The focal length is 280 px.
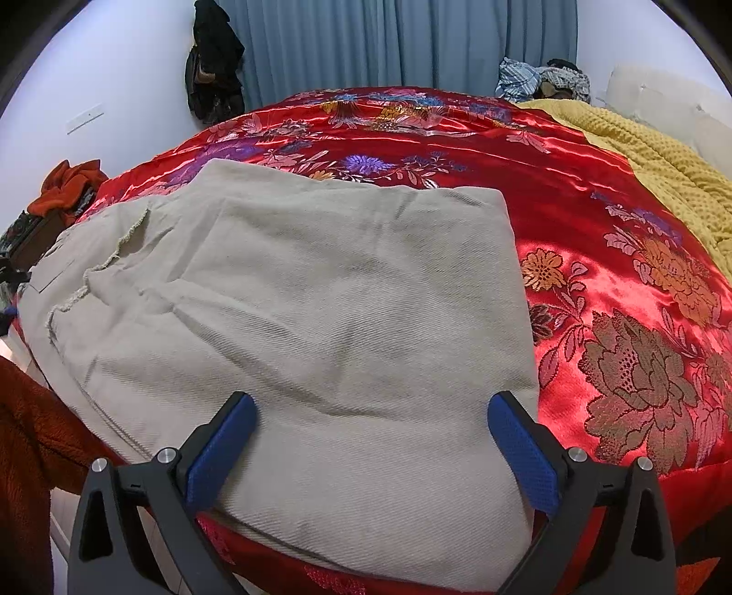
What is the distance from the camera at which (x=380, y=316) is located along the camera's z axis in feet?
0.388

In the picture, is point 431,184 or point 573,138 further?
point 573,138

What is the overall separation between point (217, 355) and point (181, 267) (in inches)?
3.02

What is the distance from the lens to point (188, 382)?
103mm

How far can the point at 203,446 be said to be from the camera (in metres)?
0.067

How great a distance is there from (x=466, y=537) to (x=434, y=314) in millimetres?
89

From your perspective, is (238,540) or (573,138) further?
(573,138)

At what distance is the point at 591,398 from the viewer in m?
0.093

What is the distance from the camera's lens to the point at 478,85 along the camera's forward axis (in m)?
1.604

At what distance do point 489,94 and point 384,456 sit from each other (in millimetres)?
2587

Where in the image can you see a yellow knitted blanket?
[664, 156]

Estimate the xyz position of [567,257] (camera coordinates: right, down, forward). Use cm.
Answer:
(13.5, -3.8, 15.3)

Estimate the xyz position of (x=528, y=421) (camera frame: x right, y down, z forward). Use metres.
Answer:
(0.052, 0.035, 0.076)

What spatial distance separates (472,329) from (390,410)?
0.159 ft

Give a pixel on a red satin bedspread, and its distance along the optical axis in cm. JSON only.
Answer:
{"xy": [595, 220], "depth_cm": 18.6}

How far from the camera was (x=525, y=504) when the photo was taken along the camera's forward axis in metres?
0.068

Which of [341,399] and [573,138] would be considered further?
[573,138]

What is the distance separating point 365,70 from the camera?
183.0cm

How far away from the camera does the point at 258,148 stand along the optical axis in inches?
13.66
